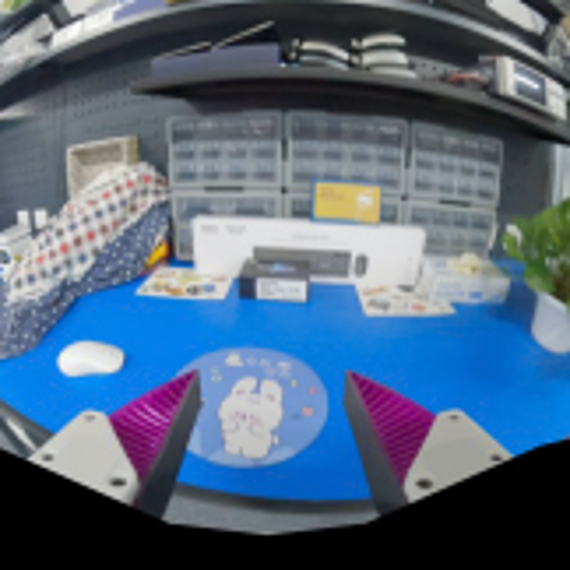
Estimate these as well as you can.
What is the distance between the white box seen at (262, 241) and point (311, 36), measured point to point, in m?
They're about 0.576 metres apart.
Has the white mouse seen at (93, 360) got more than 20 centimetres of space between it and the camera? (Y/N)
Y
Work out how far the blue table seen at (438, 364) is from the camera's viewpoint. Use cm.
About 45.1 centimetres from the camera.
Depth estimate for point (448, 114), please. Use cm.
Roughly 68.6 centimetres from the viewpoint.
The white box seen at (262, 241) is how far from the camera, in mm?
It's roughly 677 millimetres from the lens.
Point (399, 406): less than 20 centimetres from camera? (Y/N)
Y
